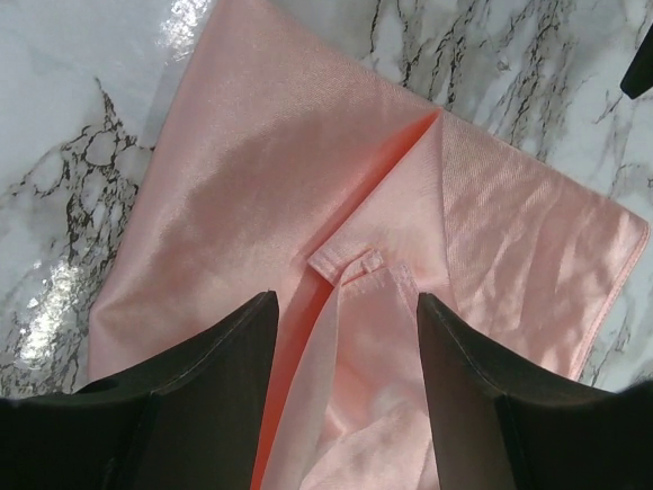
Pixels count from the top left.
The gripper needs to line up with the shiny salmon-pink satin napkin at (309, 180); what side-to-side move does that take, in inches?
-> left 0.7 inches
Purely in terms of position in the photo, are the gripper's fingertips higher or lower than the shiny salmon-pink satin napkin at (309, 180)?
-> lower
